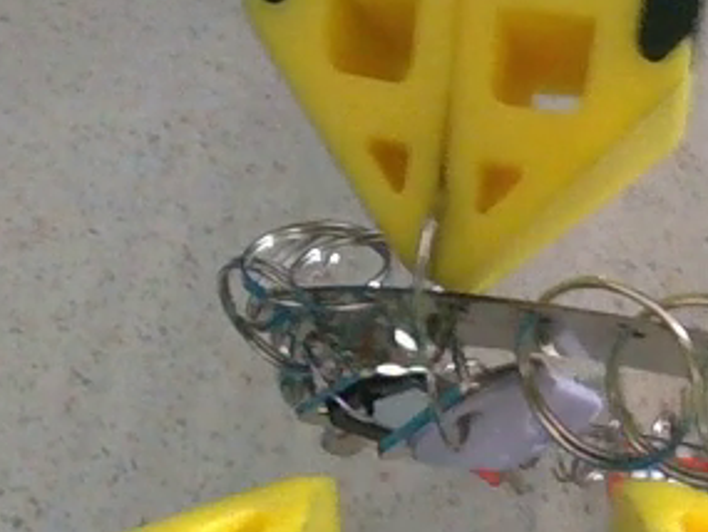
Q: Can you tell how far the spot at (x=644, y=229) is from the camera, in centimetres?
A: That's 31.0 cm.
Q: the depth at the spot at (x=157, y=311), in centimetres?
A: Approximately 38.1 cm.
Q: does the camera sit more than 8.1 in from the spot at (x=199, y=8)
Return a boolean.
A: True
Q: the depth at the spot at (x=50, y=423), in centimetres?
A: It's roughly 38.5 cm from the lens.
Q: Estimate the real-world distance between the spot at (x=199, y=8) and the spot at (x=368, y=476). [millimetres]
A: Straight line: 218 mm.
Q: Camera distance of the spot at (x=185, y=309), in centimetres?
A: Maybe 37.6 cm.
